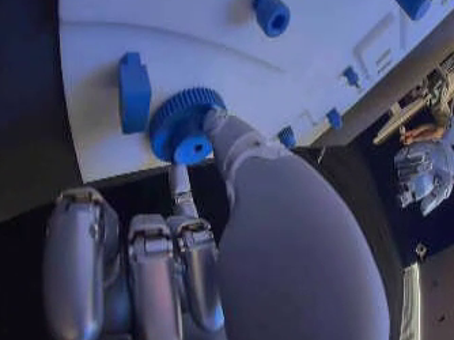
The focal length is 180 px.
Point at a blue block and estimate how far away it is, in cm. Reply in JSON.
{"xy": [135, 93], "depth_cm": 6.1}
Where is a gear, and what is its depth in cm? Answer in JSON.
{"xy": [188, 124], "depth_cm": 11.9}
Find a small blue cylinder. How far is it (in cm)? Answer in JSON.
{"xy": [269, 14], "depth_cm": 5.6}
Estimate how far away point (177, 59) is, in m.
0.08
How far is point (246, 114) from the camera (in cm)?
16.5
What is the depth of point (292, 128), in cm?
24.8
